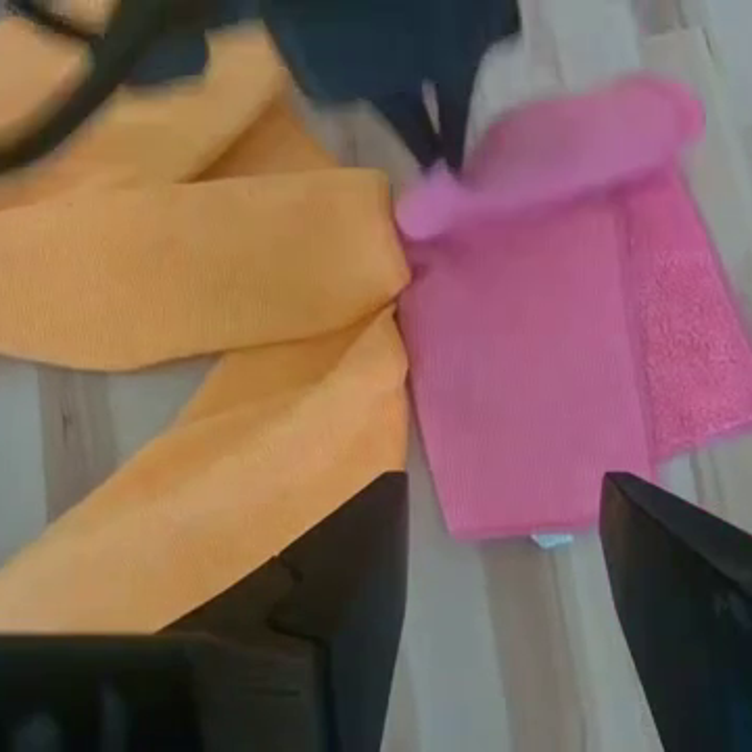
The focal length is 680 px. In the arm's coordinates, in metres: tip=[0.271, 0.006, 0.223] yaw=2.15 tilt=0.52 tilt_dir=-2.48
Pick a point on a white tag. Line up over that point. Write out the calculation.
White tag: pixel (548, 539)
Spot straight below the gripper: (483, 491)
Gap right in the picture ~ 0.033 m
Gap up in the picture ~ -0.025 m
Picture right, in the arm's axes = (cos(yaw), sin(yaw)) = (cos(2.15), sin(2.15)) = (-0.547, 0.837)
Picture up, in the arm's axes = (-sin(yaw), cos(yaw)) = (-0.837, -0.547)
Move = gap right * picture right + gap up * picture up = 0.033 * (-0.547, 0.837) + (-0.025) * (-0.837, -0.547) = (0.003, 0.041) m
Target = tip + move = (0.271, 0.006) + (0.003, 0.041) = (0.274, 0.047) m
Length of the move = sqrt(0.003**2 + 0.041**2) = 0.041 m
Lined up to begin with (within 0.02 m)? 0.041 >= 0.02, so no
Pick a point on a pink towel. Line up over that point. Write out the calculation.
Pink towel: pixel (590, 368)
Spot straight below the gripper: (483, 491)
Gap right in the picture ~ 0.055 m
Gap up in the picture ~ 0.062 m
Picture right, in the arm's axes = (cos(yaw), sin(yaw)) = (cos(2.15), sin(2.15)) = (-0.547, 0.837)
Picture up, in the arm's axes = (-sin(yaw), cos(yaw)) = (-0.837, -0.547)
Move = gap right * picture right + gap up * picture up = 0.055 * (-0.547, 0.837) + 0.062 * (-0.837, -0.547) = (-0.082, 0.012) m
Target = tip + move = (0.271, 0.006) + (-0.082, 0.012) = (0.189, 0.018) m
Length of the move = sqrt((-0.082)**2 + 0.012**2) = 0.083 m
Lined up to begin with (within 0.02 m)? 0.083 >= 0.02, so no
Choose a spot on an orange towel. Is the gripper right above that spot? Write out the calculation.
Orange towel: pixel (184, 241)
Spot straight below the gripper: (483, 491)
Gap right in the picture ~ -0.154 m
Gap up in the picture ~ 0.127 m
Picture right, in the arm's axes = (cos(yaw), sin(yaw)) = (cos(2.15), sin(2.15)) = (-0.547, 0.837)
Picture up, in the arm's axes = (-sin(yaw), cos(yaw)) = (-0.837, -0.547)
Move = gap right * picture right + gap up * picture up = -0.154 * (-0.547, 0.837) + 0.127 * (-0.837, -0.547) = (-0.022, -0.198) m
Target = tip + move = (0.271, 0.006) + (-0.022, -0.198) = (0.249, -0.192) m
Length of the move = sqrt((-0.022)**2 + (-0.198)**2) = 0.199 m
Lined up (within 0.02 m)? 0.199 >= 0.02, so no
